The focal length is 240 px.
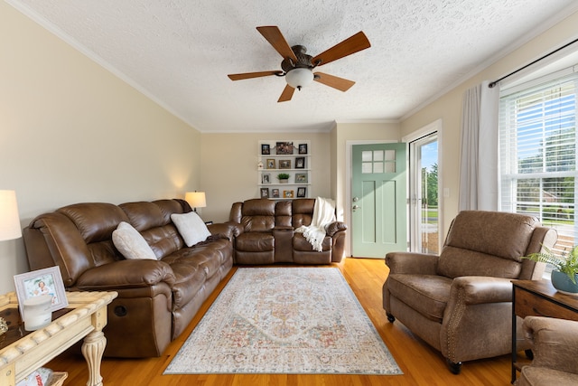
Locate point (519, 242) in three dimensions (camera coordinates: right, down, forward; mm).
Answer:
(1596, 344, 1652)

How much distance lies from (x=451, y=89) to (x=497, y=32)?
1034 millimetres

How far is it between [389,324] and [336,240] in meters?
1.84

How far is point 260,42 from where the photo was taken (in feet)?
6.61

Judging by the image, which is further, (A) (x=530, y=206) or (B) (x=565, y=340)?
(A) (x=530, y=206)

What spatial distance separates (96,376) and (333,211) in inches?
144

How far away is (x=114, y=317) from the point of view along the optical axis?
1.58 metres

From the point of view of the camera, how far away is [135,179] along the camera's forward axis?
9.58 ft

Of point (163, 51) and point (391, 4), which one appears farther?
point (163, 51)

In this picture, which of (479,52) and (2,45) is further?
(479,52)

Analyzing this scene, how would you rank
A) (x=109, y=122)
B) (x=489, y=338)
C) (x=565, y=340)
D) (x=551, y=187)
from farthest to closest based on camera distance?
1. (x=109, y=122)
2. (x=551, y=187)
3. (x=489, y=338)
4. (x=565, y=340)

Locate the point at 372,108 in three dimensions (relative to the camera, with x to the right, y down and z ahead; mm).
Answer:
(1309, -1330, 3742)

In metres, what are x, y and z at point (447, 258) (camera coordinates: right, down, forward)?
(1.37, 0.57, 2.06)

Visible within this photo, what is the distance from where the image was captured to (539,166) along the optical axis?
204 cm

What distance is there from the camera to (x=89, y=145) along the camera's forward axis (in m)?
2.25

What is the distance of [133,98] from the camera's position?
2867mm

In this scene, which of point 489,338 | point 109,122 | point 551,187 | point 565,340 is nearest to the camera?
point 565,340

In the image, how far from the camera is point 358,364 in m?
1.62

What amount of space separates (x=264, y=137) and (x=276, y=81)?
7.75ft

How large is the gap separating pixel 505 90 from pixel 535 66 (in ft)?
1.20

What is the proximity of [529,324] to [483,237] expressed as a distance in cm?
99

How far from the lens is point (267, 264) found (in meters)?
3.92

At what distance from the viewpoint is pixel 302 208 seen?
4566 mm
